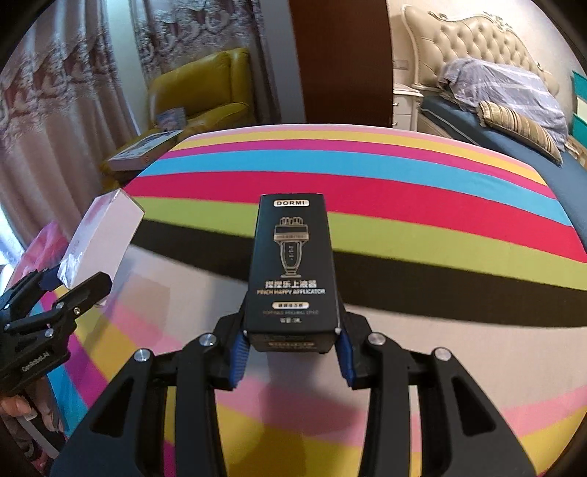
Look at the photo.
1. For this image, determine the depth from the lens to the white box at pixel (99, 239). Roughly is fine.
approximately 12 centimetres
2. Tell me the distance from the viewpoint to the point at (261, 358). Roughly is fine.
approximately 12 centimetres
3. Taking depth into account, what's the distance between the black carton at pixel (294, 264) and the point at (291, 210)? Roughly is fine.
approximately 3 centimetres
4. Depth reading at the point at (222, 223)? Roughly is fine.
approximately 22 centimetres
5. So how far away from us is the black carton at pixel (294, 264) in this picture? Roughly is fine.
approximately 10 centimetres
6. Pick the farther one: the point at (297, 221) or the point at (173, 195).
the point at (173, 195)
